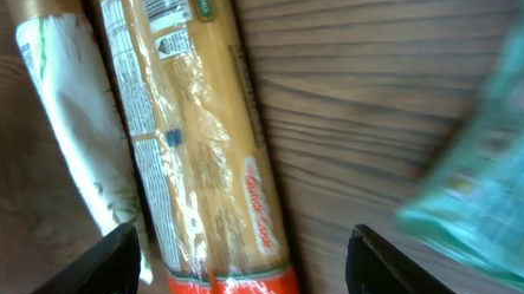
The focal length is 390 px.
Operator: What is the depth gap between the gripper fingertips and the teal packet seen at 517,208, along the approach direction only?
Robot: 2.8 cm
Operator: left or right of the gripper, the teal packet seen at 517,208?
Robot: right
